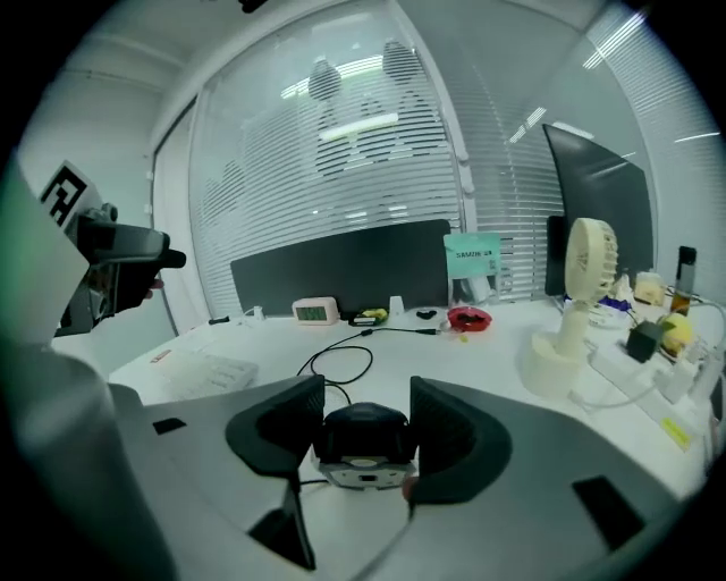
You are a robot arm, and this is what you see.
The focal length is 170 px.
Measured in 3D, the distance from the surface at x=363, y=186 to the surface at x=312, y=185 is 18.6 centimeters.
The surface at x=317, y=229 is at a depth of 56.4 centimeters.
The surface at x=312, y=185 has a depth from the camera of 53.3 centimeters.
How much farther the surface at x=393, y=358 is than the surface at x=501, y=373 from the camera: 10.0 centimeters.
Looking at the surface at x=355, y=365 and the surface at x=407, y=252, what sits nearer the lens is the surface at x=355, y=365.
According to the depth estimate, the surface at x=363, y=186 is 49.6 centimeters from the camera.
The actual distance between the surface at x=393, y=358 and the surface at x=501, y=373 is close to 18.8 centimeters.
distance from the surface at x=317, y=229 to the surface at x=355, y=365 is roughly 46.0 centimeters
